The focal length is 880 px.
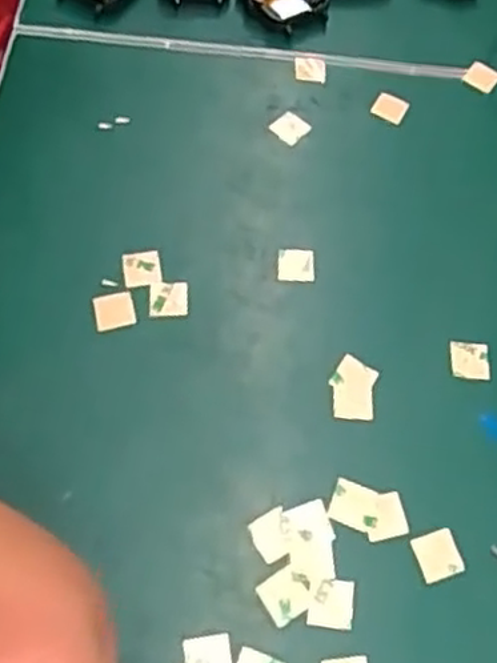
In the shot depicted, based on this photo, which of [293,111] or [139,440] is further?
[293,111]

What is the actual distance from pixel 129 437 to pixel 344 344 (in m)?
0.094

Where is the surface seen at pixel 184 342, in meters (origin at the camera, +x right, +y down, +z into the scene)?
(-0.026, 0.004, 0.365)

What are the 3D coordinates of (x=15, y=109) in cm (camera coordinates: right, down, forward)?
(-11.1, -10.5, 40.6)

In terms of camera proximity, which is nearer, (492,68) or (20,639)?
(20,639)

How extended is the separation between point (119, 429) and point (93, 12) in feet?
0.719

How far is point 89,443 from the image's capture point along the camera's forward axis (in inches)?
13.59

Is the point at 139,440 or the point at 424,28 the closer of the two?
the point at 139,440

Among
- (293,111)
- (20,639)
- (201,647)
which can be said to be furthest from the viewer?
(293,111)

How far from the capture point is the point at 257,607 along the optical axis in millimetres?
321

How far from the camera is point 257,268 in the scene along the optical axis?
0.379 meters

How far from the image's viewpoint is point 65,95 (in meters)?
0.411

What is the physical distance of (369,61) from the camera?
1.413 ft

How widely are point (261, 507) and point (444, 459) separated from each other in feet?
0.237

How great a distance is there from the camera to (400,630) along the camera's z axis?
0.320m

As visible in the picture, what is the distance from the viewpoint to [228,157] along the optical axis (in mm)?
403

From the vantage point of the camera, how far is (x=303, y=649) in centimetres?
31.7

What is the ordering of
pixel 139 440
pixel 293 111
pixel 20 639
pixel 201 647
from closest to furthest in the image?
pixel 20 639 → pixel 201 647 → pixel 139 440 → pixel 293 111

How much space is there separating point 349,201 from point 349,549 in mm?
151

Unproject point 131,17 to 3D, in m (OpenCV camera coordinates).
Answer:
(-0.061, -0.161, 0.435)

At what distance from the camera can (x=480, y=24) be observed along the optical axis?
0.453 metres

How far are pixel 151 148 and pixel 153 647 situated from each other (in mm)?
210

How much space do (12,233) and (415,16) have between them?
0.794 ft
